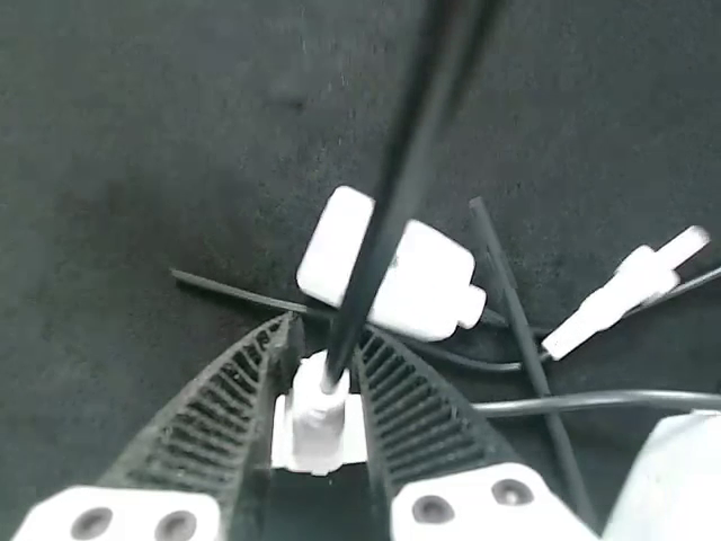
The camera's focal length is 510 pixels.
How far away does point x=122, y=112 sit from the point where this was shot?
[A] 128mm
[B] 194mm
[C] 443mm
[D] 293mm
B
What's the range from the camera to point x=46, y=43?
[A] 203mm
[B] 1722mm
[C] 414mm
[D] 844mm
A
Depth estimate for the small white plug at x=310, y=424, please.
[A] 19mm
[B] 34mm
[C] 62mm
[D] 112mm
D
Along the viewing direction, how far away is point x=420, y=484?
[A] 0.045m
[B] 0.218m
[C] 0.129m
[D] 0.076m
D
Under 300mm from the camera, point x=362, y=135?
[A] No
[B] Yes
B
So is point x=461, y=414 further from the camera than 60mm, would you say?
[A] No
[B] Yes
B
